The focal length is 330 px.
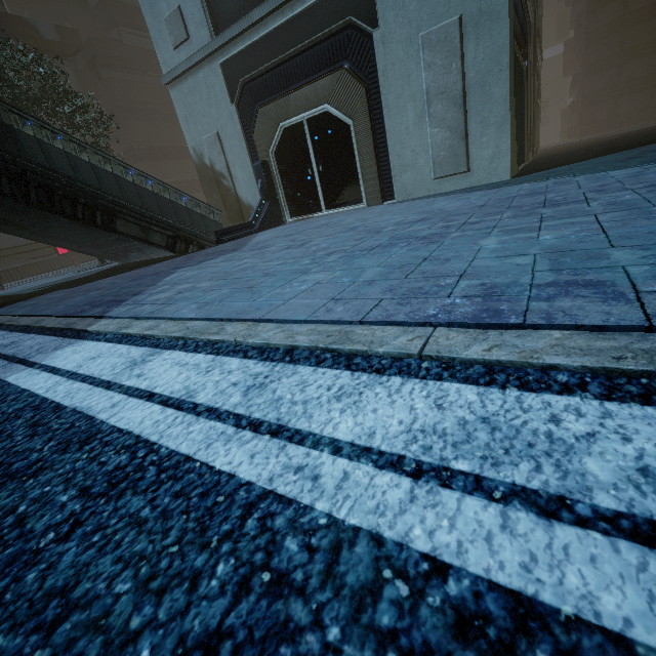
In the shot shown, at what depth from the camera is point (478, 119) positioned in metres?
8.52

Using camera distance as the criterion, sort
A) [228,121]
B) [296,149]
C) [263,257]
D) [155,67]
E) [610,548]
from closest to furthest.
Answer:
[610,548] < [263,257] < [296,149] < [228,121] < [155,67]

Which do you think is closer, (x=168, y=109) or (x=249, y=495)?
(x=249, y=495)

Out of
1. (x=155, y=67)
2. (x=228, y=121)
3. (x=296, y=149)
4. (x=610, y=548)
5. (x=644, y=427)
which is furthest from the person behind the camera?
(x=155, y=67)

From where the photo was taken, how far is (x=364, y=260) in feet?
11.2

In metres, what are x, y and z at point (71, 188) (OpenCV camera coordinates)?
(-5.42, -2.95, 6.93)

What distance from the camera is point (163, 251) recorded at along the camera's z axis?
10.3 meters

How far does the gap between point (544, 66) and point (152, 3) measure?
8674 cm

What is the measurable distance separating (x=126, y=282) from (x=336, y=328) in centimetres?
603

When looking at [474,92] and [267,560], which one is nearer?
[267,560]

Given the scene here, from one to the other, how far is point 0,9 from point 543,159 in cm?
3354

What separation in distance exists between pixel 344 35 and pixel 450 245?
9680 mm

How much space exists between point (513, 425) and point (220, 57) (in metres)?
14.9

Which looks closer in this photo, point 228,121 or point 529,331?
point 529,331

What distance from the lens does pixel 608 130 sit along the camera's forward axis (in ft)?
124

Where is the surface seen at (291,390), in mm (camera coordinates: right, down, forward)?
(-164, 280, 1481)

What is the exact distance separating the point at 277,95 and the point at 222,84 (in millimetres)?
2442

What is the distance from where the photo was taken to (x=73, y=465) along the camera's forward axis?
1.32 meters

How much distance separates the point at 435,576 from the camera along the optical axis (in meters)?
0.68

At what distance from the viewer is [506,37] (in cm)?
759

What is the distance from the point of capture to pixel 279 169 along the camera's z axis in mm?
12289

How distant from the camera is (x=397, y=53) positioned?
880 centimetres

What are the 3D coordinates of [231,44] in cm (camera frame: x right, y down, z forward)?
(-327, -956, 1106)
